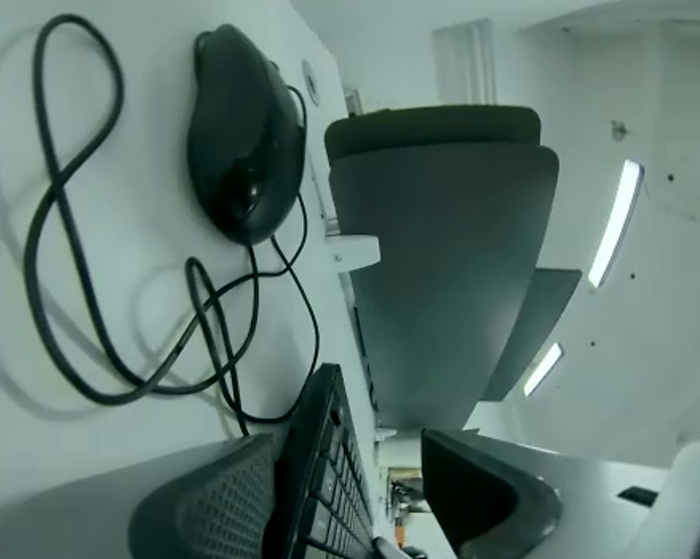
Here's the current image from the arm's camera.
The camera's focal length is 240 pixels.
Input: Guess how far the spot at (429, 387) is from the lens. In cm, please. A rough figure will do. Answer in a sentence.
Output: The spot at (429, 387) sits 44 centimeters from the camera.
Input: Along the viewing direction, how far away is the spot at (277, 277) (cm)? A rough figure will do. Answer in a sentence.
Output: The z-distance from the camera to the spot at (277, 277) is 15 centimeters.
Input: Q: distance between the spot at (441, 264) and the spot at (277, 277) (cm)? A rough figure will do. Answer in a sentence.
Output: The distance from the spot at (441, 264) to the spot at (277, 277) is 20 centimeters.
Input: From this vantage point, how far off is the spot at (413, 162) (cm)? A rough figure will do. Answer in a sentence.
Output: The spot at (413, 162) sits 22 centimeters from the camera.
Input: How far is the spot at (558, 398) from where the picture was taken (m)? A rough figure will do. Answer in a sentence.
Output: The distance between the lens and the spot at (558, 398) is 2.92 meters.
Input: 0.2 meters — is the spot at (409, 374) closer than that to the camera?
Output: no
